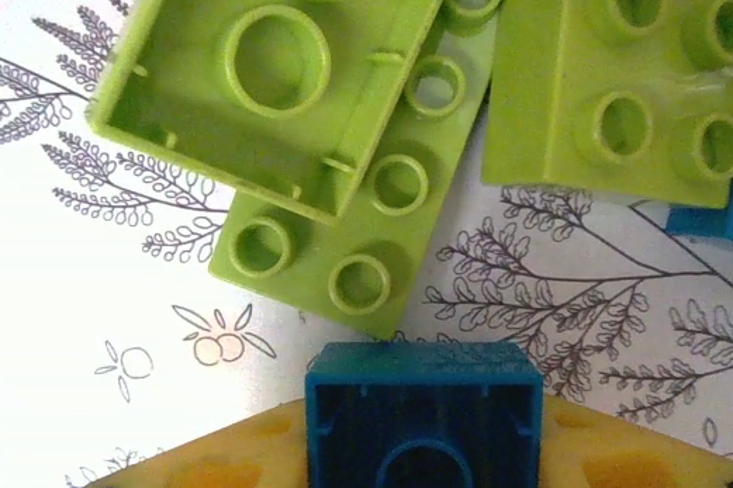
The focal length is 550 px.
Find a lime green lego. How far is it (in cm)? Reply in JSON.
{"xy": [629, 27], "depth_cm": 6.7}
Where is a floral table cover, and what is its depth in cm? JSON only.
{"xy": [107, 353], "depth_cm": 9.6}
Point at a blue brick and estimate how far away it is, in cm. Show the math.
Position in the image: (424, 431)
Edge pixels: (308, 448), (538, 448)
Apparent size = 538 - 308 = 230 px
True size ≈ 3.0 cm
Depth = focal length · true size / apparent size = 550 · 3.0 / 230 = 7.2 cm
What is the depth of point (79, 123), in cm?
9.6
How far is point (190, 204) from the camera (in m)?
0.096
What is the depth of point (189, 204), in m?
0.096
